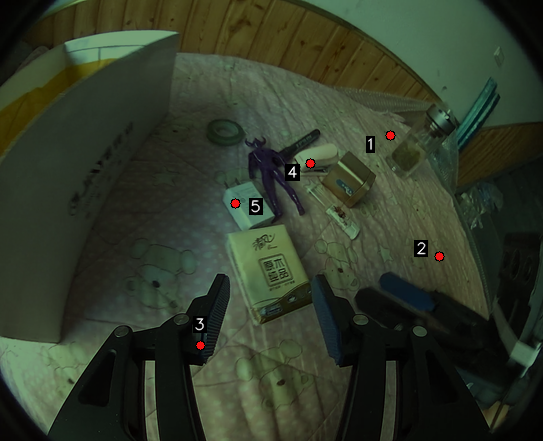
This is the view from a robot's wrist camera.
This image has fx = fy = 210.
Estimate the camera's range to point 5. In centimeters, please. 18.2 centimeters.
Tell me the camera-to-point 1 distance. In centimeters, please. 50.7 centimeters.
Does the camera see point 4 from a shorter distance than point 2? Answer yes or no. Yes.
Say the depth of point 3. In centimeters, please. 6.6 centimeters.
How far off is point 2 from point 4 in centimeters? 31.9 centimeters.
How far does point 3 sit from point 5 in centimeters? 13.3 centimeters.
